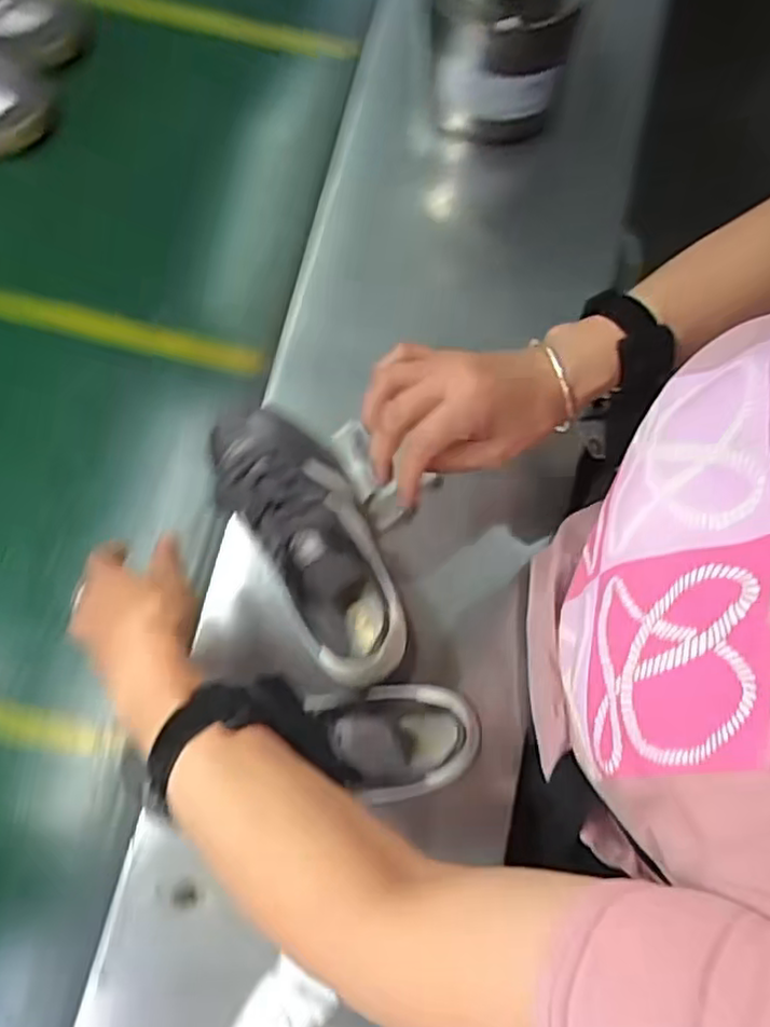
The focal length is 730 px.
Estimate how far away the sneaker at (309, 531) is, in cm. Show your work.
Edges: (235, 417), (395, 672)
True size parallel to the image plane ~ 21.8 cm
Apparent size = sqrt((395 - 235)**2 + (672 - 417)**2) = 301 px
Depth = focal length * true size / apparent size = 730 * 21.8 / 301 = 52.9 cm
